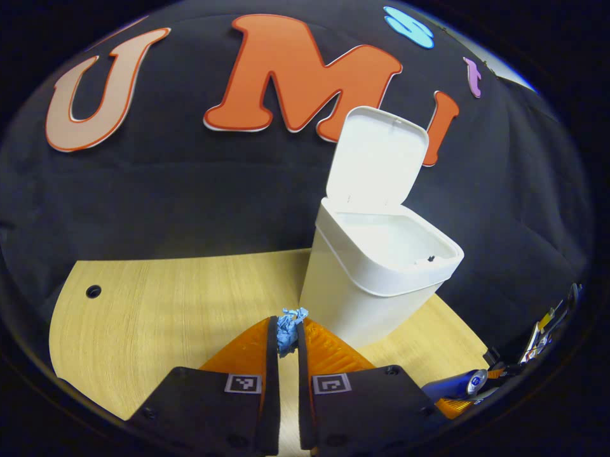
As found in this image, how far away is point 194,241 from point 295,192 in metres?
0.25

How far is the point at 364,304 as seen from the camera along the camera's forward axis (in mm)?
220

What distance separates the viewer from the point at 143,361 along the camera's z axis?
19.9cm

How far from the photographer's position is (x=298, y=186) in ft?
1.34

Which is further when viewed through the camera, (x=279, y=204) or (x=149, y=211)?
(x=279, y=204)

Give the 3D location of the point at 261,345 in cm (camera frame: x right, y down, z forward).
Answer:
(-2.0, 6.7, 8.5)

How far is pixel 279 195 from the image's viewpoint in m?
0.40

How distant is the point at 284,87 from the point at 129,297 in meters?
0.57

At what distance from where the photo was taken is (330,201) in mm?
315

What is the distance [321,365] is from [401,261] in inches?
13.87

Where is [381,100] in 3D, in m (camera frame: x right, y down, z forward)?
(0.172, -0.310, 0.332)

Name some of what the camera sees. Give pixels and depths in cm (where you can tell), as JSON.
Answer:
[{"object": "white bin", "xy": [370, 286], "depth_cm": 20.1}, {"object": "wooden table", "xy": [166, 317], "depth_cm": 30.9}, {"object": "can", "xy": [467, 383]}, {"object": "blue crumpled paper", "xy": [290, 325], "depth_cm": 11.5}]

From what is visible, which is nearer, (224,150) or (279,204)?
(224,150)

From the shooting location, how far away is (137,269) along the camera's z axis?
0.37m

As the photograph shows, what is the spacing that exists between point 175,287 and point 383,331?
1.485 feet

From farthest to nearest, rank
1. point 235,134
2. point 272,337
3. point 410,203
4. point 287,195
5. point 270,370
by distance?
point 410,203 → point 287,195 → point 235,134 → point 272,337 → point 270,370

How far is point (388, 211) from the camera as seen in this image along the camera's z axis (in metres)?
0.37

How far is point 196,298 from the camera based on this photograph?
37.8 cm
